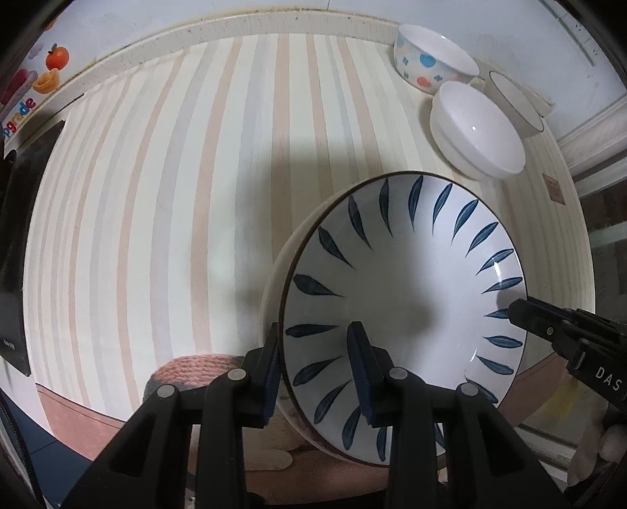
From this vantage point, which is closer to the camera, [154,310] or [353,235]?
[353,235]

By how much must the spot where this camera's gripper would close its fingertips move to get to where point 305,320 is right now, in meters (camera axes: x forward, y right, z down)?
(-0.010, -0.004, -0.006)

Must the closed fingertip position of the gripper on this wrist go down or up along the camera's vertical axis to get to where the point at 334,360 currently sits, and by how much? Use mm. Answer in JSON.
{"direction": "down", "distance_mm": 19}

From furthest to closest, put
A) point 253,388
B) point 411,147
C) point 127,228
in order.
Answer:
point 411,147, point 127,228, point 253,388

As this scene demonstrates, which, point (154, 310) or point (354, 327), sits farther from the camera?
point (154, 310)

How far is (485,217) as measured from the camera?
0.14m

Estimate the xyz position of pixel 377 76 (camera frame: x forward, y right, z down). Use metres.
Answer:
(0.218, 0.077, -0.230)

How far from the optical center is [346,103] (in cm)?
20.4

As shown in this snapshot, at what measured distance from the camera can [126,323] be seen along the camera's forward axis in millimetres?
152

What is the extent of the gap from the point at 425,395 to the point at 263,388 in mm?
55

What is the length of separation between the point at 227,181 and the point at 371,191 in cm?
11.9

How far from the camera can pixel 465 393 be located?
0.06m

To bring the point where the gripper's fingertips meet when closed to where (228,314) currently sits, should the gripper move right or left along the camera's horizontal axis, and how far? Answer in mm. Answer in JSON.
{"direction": "left", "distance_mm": 63}

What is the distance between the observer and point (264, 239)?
176 mm

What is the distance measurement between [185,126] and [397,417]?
27.0 centimetres

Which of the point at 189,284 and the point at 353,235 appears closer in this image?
the point at 353,235

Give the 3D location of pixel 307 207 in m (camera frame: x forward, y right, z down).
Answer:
(0.183, -0.006, -0.045)

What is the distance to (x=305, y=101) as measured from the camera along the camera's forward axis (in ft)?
0.66

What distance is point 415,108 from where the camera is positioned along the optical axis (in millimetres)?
216

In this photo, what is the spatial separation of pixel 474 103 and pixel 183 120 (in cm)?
31.0

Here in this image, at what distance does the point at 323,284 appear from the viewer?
5.00 inches

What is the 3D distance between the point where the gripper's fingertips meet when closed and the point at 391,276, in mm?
58

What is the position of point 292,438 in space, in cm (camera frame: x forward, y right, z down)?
(15.3, -1.7, 13.7)

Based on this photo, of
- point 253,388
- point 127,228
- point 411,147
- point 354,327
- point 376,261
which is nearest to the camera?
point 253,388

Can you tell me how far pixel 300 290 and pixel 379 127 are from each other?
18.7 centimetres

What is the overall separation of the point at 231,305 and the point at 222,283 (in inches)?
0.69

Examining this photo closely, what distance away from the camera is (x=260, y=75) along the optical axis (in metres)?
0.20
